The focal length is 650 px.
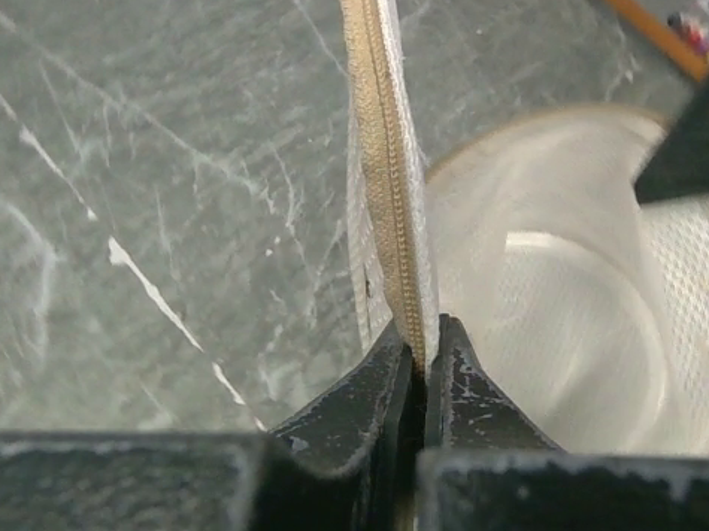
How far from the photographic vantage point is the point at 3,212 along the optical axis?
0.45m

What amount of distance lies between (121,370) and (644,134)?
1.009ft

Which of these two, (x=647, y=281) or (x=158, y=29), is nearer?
(x=647, y=281)

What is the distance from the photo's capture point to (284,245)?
432 millimetres

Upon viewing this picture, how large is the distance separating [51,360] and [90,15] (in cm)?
29.4

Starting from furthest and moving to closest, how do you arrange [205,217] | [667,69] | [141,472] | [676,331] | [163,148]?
[667,69]
[163,148]
[205,217]
[676,331]
[141,472]

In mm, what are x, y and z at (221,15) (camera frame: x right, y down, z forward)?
(-107, -205, 546)

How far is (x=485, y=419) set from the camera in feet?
0.28

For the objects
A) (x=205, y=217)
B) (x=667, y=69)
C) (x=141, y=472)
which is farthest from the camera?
(x=667, y=69)

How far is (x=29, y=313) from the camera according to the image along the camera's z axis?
0.41 meters

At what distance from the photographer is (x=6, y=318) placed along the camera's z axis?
0.41 metres

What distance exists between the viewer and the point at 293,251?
0.43 meters

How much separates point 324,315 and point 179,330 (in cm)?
8.5

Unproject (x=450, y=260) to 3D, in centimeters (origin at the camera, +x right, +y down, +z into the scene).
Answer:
(4.4, -0.2, 29.2)

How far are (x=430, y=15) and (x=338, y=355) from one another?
323mm

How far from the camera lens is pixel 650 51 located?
1.744 feet

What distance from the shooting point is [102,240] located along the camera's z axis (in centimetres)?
43.5

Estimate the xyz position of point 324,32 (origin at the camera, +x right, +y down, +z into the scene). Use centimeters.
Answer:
(-2.3, -19.2, 53.7)

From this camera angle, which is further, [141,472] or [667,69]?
[667,69]

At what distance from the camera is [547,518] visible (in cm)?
3.1

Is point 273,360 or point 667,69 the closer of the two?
point 273,360

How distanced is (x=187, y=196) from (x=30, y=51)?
187mm

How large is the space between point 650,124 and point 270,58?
1.122 feet
